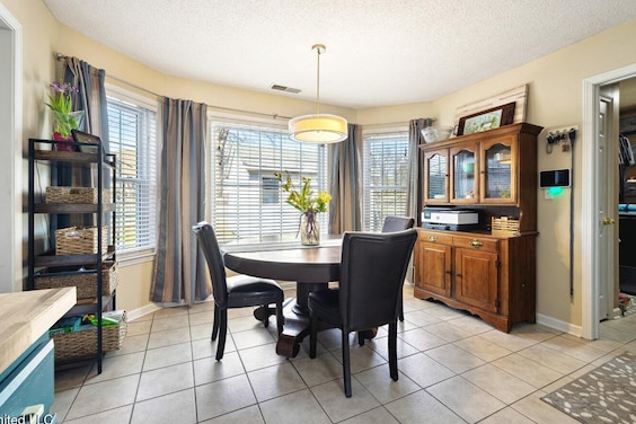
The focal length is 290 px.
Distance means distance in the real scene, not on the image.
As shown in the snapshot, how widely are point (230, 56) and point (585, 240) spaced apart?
11.8 ft

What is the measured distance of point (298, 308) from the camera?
8.90 feet

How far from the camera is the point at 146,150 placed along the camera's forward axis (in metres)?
3.11

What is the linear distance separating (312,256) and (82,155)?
1.71 metres

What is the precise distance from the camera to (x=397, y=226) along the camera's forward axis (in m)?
3.07

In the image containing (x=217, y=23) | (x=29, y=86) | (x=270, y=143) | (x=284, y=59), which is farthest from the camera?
(x=270, y=143)

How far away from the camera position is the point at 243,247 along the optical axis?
11.7 feet

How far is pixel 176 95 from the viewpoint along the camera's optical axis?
3270mm

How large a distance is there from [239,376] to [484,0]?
10.0 ft

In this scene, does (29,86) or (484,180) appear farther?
(484,180)

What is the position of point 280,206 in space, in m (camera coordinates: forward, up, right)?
(4.00, 0.08, -0.52)

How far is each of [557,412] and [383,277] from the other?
1.17 metres

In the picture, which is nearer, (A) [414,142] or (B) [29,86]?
(B) [29,86]

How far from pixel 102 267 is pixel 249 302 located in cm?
106

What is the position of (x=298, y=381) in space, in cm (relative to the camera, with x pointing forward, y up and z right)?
(196, -111, -13)

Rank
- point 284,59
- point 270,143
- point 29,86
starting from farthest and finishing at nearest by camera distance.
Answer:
point 270,143 > point 284,59 > point 29,86

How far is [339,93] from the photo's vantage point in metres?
3.75

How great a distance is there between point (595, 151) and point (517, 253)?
1.05 m

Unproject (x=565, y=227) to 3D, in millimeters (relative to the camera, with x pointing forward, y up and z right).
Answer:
(2708, -133, 2242)

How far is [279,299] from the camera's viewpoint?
2.33 m

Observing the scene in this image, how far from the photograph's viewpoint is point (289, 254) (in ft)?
7.42

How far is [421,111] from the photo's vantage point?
4.07m
